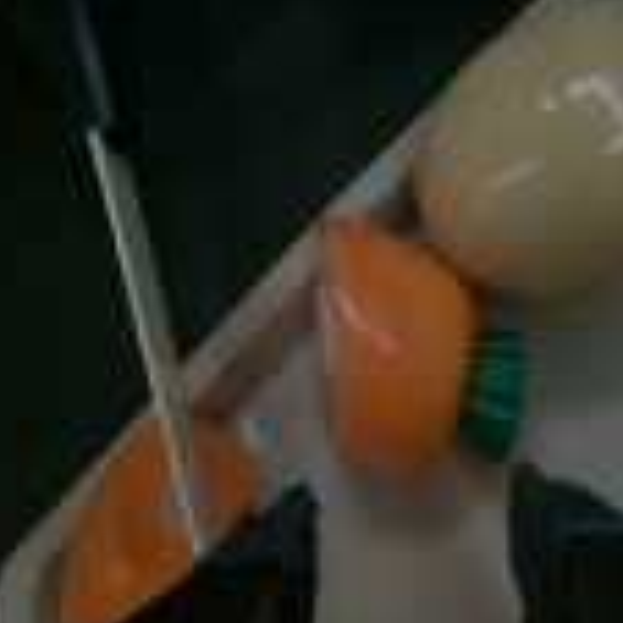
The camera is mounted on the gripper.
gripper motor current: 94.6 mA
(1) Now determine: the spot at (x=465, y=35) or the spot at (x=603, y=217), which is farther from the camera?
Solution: That's the spot at (x=465, y=35).
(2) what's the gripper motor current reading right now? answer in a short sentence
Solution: the gripper motor current reads 94.6 mA.
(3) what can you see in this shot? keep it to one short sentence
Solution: a knife, two orange pieces of what looks like a toy carrot, a shiny beige rounded object and a pale tray, with dark gripper jaws at the bottom.
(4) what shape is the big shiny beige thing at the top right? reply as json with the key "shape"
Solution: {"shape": "rounded, egg-like"}
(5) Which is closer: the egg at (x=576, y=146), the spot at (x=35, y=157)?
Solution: The egg at (x=576, y=146) sits closer.
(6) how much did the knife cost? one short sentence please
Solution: i can't tell what the knife cost from a photo.
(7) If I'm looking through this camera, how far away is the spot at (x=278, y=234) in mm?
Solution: It's 205 mm away.
